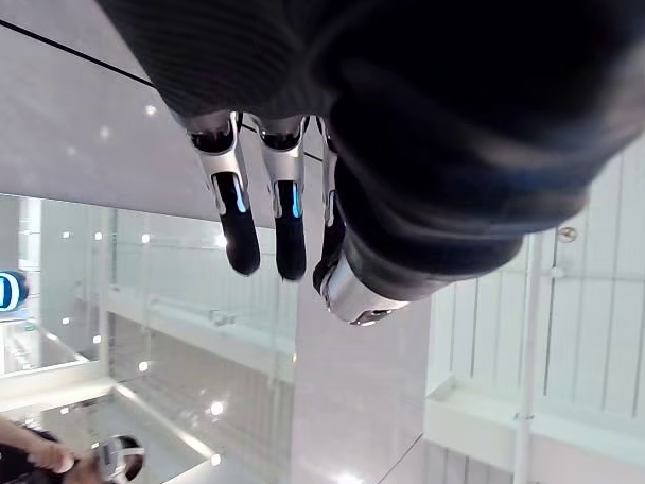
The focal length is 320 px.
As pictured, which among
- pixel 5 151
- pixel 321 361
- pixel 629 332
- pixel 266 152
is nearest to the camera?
pixel 266 152

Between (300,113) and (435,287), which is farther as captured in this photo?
(435,287)

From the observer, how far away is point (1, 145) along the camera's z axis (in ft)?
1.250

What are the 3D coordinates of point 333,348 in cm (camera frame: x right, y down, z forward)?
(3.7, 36.3, 106.3)

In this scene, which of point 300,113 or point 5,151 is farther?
point 5,151

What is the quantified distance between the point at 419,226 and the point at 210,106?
0.214 feet

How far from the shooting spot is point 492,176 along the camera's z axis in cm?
6.9

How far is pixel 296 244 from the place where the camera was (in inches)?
6.49

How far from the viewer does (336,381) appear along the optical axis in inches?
42.23

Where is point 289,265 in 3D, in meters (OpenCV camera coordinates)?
(-0.017, 0.013, 0.166)

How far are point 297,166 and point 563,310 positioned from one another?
2.455m

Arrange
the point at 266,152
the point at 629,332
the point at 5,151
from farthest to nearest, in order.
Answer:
the point at 629,332 > the point at 5,151 > the point at 266,152

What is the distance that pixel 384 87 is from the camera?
0.205 ft

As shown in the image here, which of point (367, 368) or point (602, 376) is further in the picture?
point (602, 376)

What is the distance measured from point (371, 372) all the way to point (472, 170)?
1.193 metres

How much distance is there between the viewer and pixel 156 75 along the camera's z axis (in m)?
0.072

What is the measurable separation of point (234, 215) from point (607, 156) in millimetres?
131

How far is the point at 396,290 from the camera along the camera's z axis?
10.2cm

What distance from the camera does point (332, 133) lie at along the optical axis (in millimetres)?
87

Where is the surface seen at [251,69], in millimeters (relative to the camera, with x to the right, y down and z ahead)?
(-15, -36, 70)

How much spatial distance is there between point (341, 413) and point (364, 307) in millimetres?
1101

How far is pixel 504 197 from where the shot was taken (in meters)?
0.070

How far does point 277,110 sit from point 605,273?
8.222 ft
